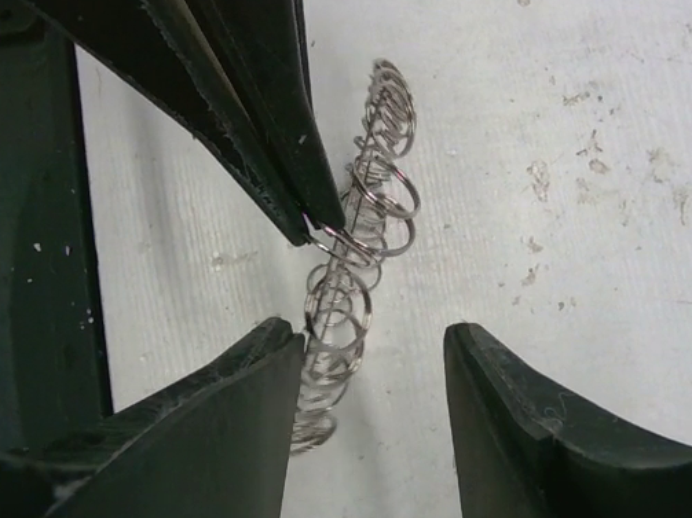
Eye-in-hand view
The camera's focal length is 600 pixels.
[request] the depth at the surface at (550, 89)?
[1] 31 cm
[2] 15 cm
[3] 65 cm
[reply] 1
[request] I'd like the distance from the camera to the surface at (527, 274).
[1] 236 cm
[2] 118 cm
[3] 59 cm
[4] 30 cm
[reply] 4
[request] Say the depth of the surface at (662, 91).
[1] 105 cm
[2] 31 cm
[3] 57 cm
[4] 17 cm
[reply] 2
